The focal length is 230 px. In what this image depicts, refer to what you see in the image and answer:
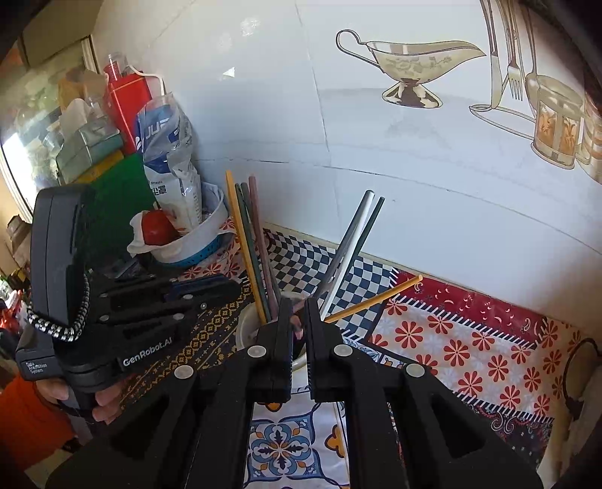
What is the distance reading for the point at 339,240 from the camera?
1.135 ft

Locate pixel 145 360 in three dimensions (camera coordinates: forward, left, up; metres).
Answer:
(0.087, 0.073, -0.055)

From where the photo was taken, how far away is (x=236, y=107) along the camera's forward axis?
0.927 ft

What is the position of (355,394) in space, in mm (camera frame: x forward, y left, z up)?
(54, -17, -41)

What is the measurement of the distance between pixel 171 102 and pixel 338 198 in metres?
0.333

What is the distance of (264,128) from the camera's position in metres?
0.283

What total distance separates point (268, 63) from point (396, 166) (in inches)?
7.43

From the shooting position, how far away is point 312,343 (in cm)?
8.4

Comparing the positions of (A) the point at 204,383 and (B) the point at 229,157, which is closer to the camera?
(A) the point at 204,383

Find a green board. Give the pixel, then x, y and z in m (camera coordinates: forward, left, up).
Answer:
(120,188), at (0.396, 0.382, 0.132)

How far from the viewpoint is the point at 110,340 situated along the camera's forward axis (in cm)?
8.2

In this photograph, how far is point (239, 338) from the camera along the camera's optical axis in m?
0.220

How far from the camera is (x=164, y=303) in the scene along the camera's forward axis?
0.130 m

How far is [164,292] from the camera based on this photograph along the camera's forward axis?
160 millimetres

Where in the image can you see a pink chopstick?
[299,334]

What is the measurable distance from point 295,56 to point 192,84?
21.5cm

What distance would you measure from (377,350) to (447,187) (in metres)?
0.208

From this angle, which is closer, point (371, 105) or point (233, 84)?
point (371, 105)

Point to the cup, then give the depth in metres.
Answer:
(245, 324), 0.231 metres

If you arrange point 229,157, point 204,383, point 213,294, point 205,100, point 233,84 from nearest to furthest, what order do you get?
point 204,383 < point 213,294 < point 233,84 < point 205,100 < point 229,157
